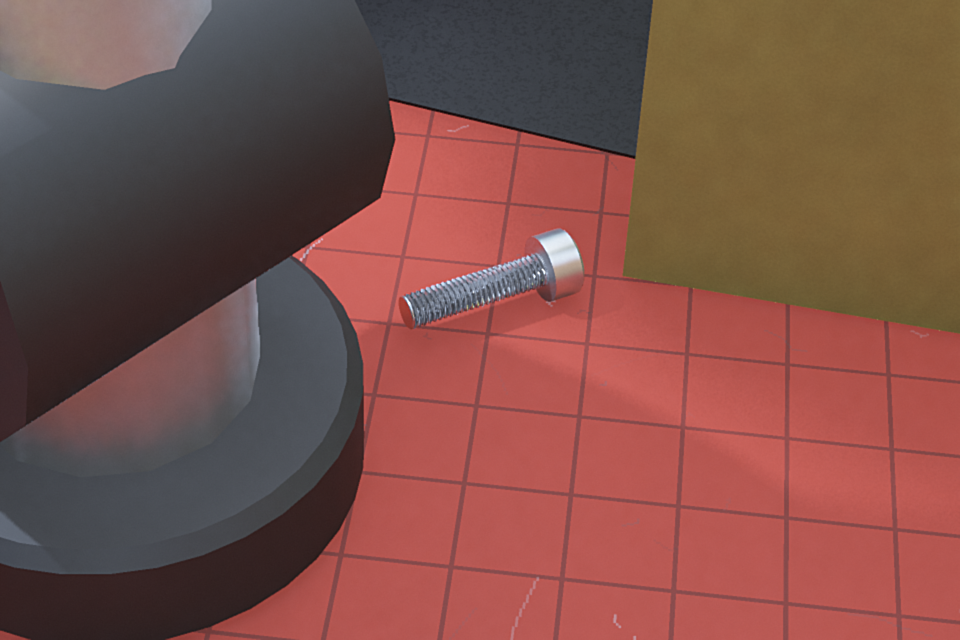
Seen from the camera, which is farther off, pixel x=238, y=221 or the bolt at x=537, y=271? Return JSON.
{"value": "bolt at x=537, y=271"}
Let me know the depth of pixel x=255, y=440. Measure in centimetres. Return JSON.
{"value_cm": 48.4}
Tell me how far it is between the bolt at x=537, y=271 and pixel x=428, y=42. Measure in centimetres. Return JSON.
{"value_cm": 12.3}
